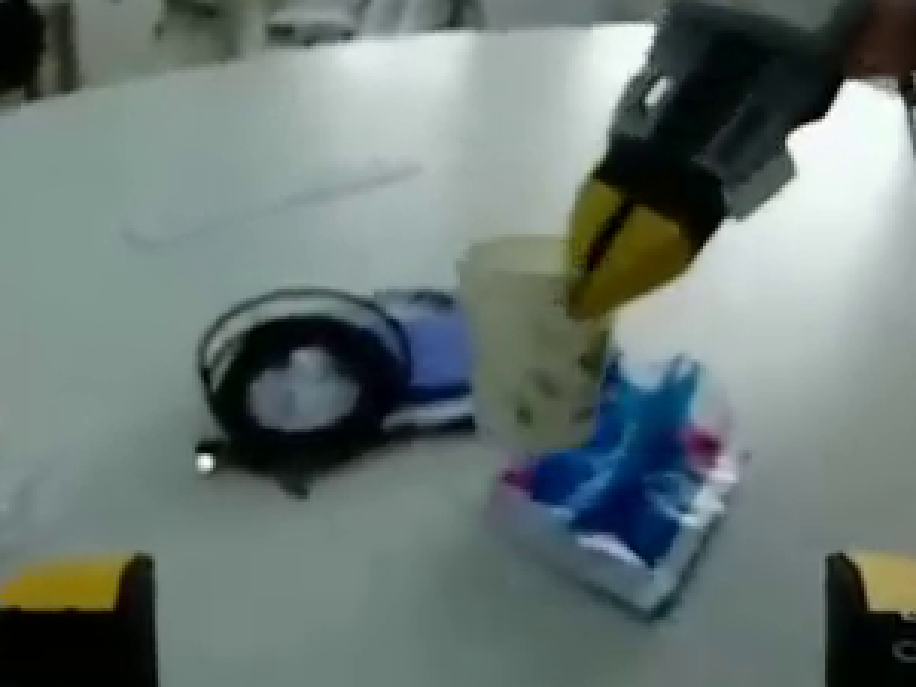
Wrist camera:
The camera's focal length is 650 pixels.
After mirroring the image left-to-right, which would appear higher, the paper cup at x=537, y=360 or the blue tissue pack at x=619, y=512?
the paper cup

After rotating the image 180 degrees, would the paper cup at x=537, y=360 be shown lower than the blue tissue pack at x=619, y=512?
yes

